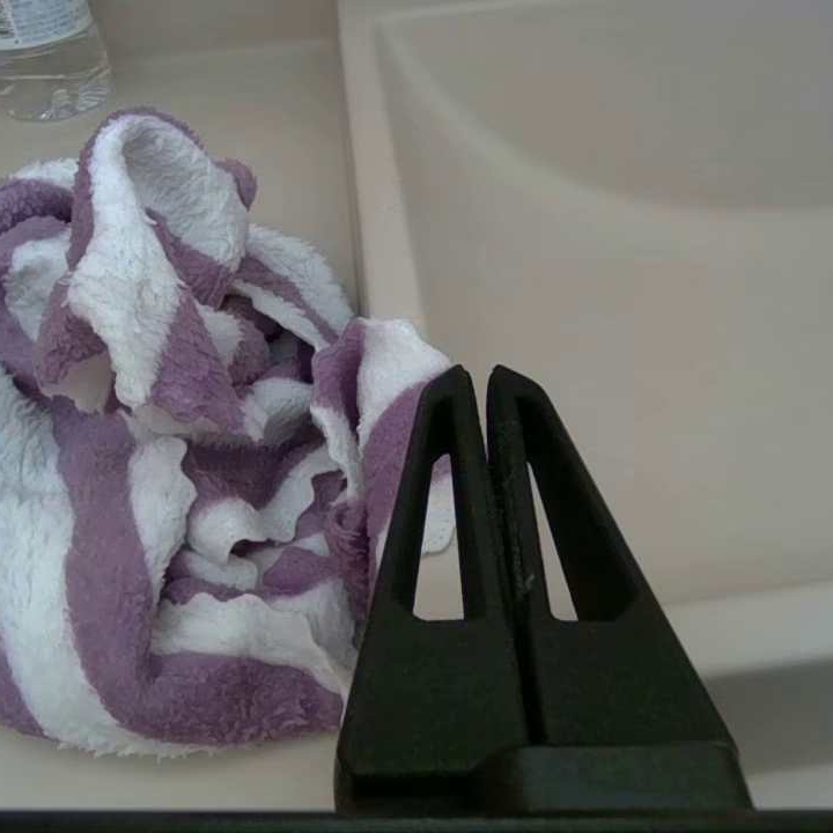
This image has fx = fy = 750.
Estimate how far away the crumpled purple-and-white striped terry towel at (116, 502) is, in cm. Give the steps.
True size ≈ 14.6 cm
Edges: (44, 737), (221, 161)
Size in pixels = √((221 − 44)² + (737 − 161)²) = 603 px
Depth = focal length × true size / size in pixels = 750 × 14.6 / 603 = 18.2 cm
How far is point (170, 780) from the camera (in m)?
0.179
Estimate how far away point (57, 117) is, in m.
0.419
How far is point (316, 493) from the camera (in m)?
0.203
